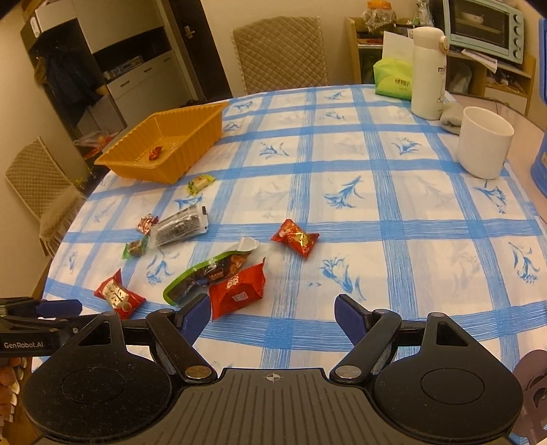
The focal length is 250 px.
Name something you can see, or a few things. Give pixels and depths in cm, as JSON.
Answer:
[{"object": "padded chair", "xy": [280, 51], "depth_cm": 97.9}, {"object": "long green wrapper", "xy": [209, 274], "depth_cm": 25.2}, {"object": "red packet", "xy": [239, 291], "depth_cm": 22.5}]

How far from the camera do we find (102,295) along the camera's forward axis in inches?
10.11

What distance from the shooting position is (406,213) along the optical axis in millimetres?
269

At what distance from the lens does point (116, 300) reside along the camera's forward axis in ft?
0.819

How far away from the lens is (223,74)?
107.29 inches

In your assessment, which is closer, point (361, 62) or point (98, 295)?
point (98, 295)

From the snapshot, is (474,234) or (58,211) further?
(58,211)

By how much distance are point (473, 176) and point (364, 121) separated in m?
0.225

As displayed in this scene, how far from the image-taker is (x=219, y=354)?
0.216 meters

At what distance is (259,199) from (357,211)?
0.422 feet

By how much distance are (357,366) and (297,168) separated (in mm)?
333

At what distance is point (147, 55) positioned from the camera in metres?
2.133

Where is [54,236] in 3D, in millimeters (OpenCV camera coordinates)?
(-1506, -4, 1280)

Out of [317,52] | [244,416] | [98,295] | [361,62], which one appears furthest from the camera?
[317,52]

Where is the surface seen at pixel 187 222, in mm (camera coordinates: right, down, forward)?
(-108, -18, 311)

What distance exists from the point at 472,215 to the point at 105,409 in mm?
353

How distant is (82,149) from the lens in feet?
5.841

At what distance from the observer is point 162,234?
311 mm
